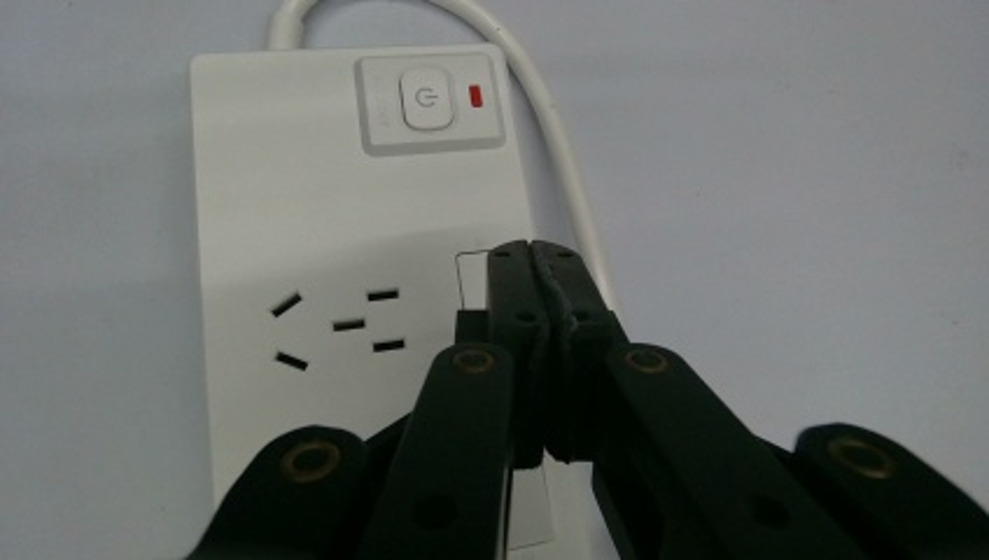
Considering the location of the power strip at pixel (316, 211), what displacement along the camera's left/right, up/down and forward/back would the round power button at pixel (425, 99) need to reach it? Give it in millimetres. Count right and up and forward as positive. -> -27, -31, -8
I need the image direction: is the red light up or down from the power strip in this shot? -> up
Versus the power strip, is the red light further right or further left in the image? -> right
